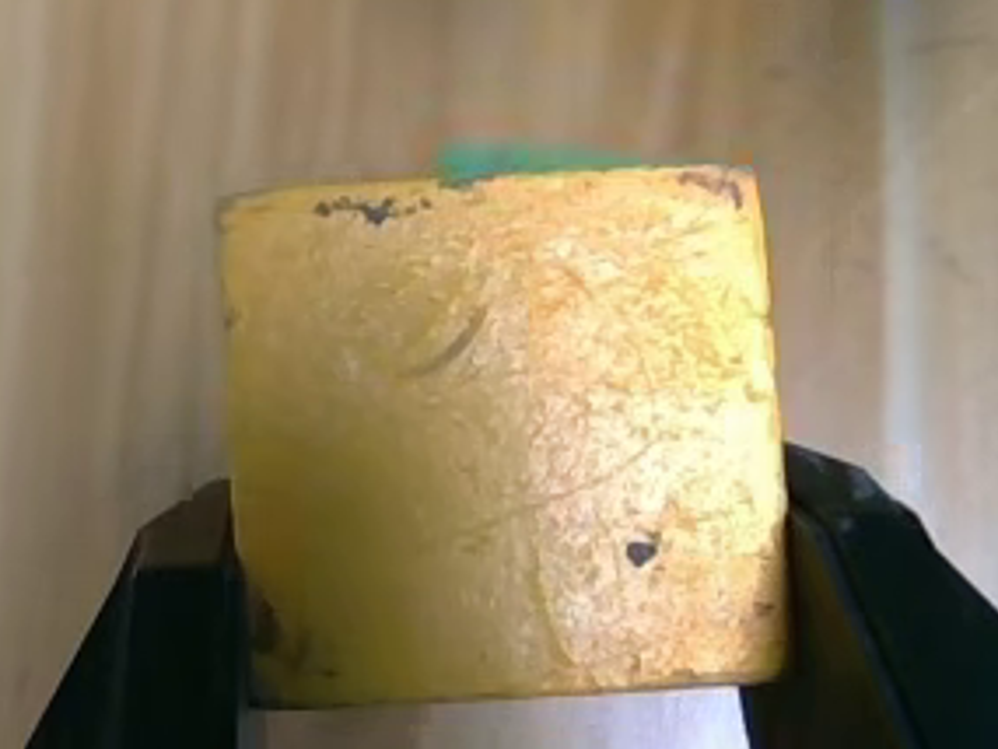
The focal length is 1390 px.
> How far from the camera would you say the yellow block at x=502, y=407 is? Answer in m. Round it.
0.11 meters
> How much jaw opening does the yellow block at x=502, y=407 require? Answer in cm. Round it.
4 centimeters
